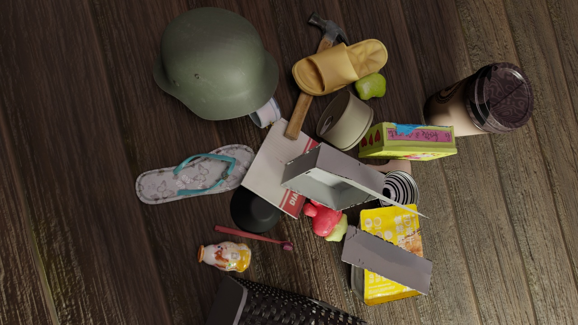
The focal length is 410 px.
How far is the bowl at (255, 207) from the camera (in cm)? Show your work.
Opposite edges: (232, 196), (276, 224)
Actual size parallel to the image plane: about 11.7 cm
Size in pixels = sqrt((276 - 232)^2 + (224 - 196)^2) = 52 px
Depth = focal length * actual size / size in pixels = 410 * 11.7 / 52 = 92.2 cm
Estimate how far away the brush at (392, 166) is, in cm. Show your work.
Opposite edges: (366, 164), (411, 167)
Actual size parallel to the image plane: about 11.8 cm
Size in pixels = sqrt((411 - 366)^2 + (167 - 164)^2) = 45 px
Depth = focal length * actual size / size in pixels = 410 * 11.8 / 45 = 107.5 cm
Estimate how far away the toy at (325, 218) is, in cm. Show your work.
Opposite edges: (302, 210), (347, 227)
Actual size parallel to the image plane: about 11.4 cm
Size in pixels = sqrt((347 - 302)^2 + (227 - 210)^2) = 48 px
Depth = focal length * actual size / size in pixels = 410 * 11.4 / 48 = 97.4 cm
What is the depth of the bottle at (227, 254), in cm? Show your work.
Opposite edges: (197, 252), (250, 259)
Actual size parallel to the image plane: about 11.5 cm
Size in pixels = sqrt((250 - 197)^2 + (259 - 252)^2) = 53 px
Depth = focal length * actual size / size in pixels = 410 * 11.5 / 53 = 89.0 cm
